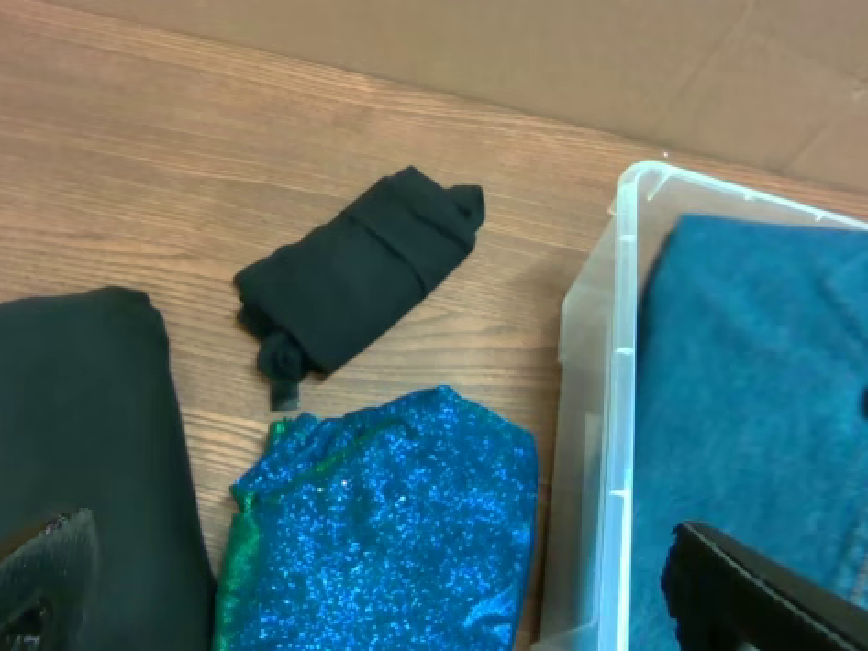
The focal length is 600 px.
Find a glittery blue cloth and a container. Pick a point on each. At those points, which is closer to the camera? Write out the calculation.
Glittery blue cloth: at (382, 532), depth ≈ 32.2 cm
Container: at (663, 191), depth ≈ 40.1 cm
Compare the depths: 32.2 < 40.1
Closer: glittery blue cloth
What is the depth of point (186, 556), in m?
0.321
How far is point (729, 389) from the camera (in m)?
0.330
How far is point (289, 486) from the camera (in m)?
0.329
